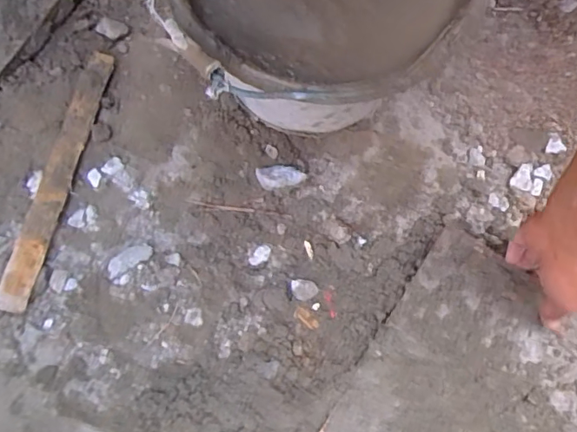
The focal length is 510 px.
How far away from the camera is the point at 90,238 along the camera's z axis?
0.553m

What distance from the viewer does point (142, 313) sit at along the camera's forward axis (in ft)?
1.768

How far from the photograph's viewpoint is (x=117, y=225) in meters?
0.561

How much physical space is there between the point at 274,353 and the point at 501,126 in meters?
0.396

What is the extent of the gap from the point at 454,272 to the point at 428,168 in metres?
0.132

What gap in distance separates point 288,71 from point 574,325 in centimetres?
39.1

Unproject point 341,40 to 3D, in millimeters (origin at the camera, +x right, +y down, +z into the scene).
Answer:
(46, -154, 430)

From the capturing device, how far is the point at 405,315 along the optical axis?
0.529 metres

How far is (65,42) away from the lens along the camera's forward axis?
0.594m

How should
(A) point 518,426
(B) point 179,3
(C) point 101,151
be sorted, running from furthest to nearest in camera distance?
1. (C) point 101,151
2. (A) point 518,426
3. (B) point 179,3

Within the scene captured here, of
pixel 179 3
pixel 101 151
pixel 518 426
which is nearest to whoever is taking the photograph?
pixel 179 3

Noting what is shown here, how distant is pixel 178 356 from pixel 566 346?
0.395 meters

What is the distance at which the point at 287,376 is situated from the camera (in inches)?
21.08

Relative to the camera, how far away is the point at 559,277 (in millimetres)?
435

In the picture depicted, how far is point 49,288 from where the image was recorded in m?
0.535

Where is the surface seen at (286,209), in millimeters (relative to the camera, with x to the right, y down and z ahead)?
(-2, -9, 583)

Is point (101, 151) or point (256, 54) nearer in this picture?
point (256, 54)

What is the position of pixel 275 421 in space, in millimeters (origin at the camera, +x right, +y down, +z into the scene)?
(-11, 196, 510)

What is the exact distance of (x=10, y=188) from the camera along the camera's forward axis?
0.555 metres

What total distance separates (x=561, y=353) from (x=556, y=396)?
0.042m

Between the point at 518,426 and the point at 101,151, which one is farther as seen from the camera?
the point at 101,151

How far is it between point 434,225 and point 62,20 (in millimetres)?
510

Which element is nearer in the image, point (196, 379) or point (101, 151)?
point (196, 379)
